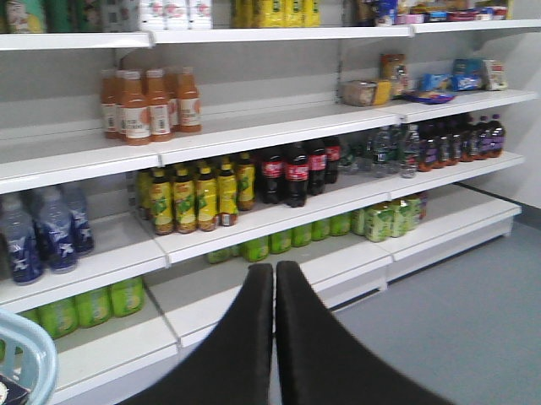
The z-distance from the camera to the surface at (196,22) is 1.1 m.
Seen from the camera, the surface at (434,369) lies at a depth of 1.3 m.
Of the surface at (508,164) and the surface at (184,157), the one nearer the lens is the surface at (184,157).
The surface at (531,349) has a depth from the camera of 1.4 m.
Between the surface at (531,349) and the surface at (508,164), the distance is 0.9 m.
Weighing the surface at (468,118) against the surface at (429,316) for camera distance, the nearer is the surface at (429,316).
